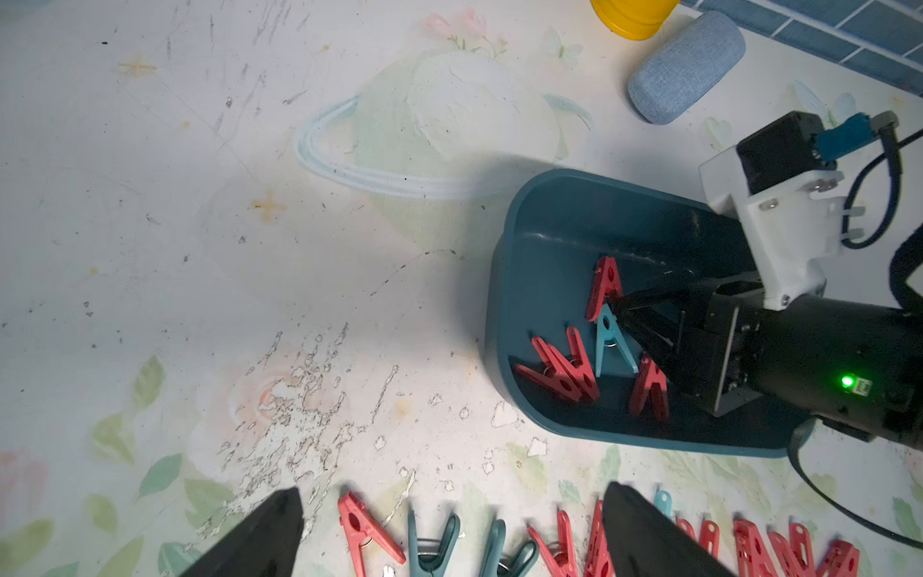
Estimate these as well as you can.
- If a robot that mixes up left and right were told to grab the one on the left in this view, which of the pale teal clothespin near <607, 327> or the red clothespin near <363, 530> would it grab?
a: the pale teal clothespin
b: the red clothespin
- a
- Splitting the photo into two halves along a vertical line through the gripper, is the red clothespin near <363, 530> missing from the right or left part?
a: left
b: right
- b
- If air were blown at the pale teal clothespin near <607, 327> from the outside inward toward the photo's middle, which way would the pale teal clothespin near <607, 327> be pushed, left or right?
a: right
b: left
- b
- In a vertically flipped version of this photo, is the light blue case near <693, 61> on the left or right?
a: left
b: right
- b
